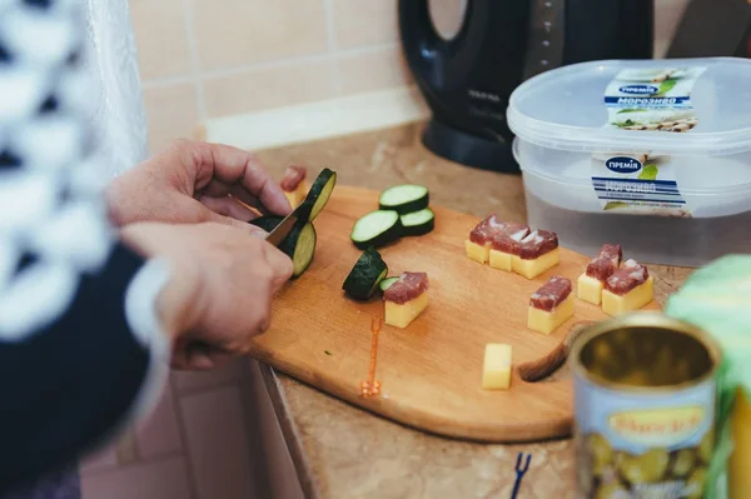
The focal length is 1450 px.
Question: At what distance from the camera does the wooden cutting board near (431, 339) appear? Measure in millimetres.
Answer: The distance between the lens and the wooden cutting board near (431, 339) is 888 millimetres.

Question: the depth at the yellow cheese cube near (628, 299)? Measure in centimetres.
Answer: Seen from the camera, the yellow cheese cube near (628, 299) lies at a depth of 89.2 centimetres.

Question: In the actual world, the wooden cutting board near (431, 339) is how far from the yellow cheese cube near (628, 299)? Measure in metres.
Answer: The wooden cutting board near (431, 339) and the yellow cheese cube near (628, 299) are 0.125 metres apart.

